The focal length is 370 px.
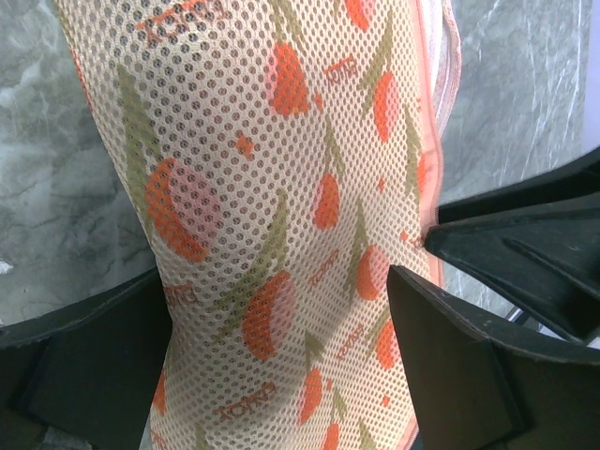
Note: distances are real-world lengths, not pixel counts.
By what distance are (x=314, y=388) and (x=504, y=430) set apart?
8.7 cm

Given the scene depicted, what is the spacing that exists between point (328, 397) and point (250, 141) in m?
0.110

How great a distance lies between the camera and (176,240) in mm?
102

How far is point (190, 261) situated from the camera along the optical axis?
0.344 ft

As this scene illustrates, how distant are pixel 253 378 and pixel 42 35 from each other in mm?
134

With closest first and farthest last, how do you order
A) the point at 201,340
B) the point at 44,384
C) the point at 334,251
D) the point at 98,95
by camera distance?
the point at 44,384, the point at 98,95, the point at 201,340, the point at 334,251

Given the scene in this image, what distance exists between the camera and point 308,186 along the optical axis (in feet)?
0.393

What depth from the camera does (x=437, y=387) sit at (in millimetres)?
97

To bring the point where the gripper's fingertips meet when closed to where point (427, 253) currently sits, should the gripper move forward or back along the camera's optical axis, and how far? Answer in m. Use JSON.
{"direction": "forward", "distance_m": 0.032}

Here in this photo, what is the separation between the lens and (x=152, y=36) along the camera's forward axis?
0.089 metres

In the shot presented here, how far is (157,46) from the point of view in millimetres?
90

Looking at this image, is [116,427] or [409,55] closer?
[116,427]

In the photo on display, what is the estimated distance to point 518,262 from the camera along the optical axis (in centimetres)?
16.7

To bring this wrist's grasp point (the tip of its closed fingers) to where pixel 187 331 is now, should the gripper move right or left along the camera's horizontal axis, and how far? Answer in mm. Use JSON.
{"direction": "left", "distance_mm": 29}

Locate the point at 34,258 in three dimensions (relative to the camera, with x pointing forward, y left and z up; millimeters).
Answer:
(129, 94, -11)

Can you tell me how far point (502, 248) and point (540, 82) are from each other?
11.46 inches

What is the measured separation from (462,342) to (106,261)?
0.426ft

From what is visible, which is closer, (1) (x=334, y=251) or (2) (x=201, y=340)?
(2) (x=201, y=340)

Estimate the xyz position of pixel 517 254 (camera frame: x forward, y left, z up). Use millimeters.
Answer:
(166, -100, -12)

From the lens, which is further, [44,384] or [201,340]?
[201,340]

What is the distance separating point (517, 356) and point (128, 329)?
0.095 m

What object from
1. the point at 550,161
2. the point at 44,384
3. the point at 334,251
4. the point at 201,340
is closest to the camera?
the point at 44,384

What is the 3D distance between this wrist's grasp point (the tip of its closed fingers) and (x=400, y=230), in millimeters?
56

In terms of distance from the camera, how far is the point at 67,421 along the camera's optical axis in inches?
3.04

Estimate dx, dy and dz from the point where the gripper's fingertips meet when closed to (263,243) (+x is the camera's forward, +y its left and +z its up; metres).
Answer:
(-0.037, 0.005, 0.013)

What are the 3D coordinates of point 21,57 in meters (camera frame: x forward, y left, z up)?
(0.118, 0.090, 0.055)

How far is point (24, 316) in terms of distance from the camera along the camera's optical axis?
13.1 cm
